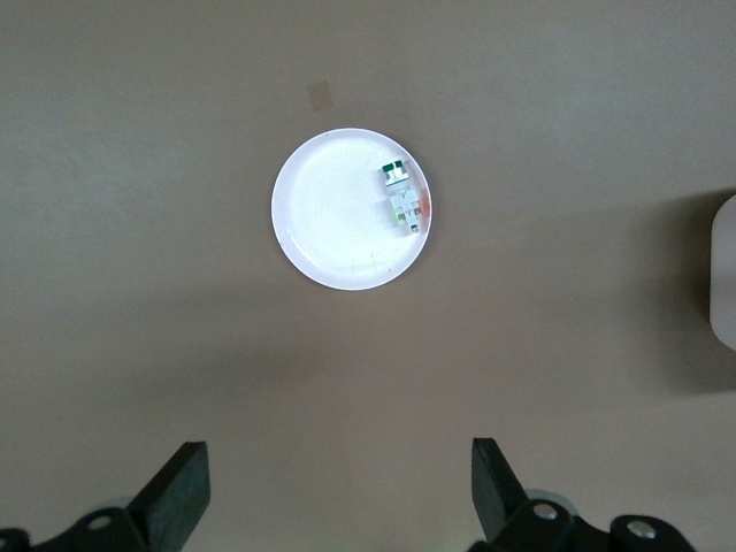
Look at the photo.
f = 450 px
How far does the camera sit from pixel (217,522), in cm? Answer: 61.8 cm
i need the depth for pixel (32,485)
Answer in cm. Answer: 61.0 cm
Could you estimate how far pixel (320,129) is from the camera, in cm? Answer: 51.1 cm
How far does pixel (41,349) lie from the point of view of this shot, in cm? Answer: 57.0 cm
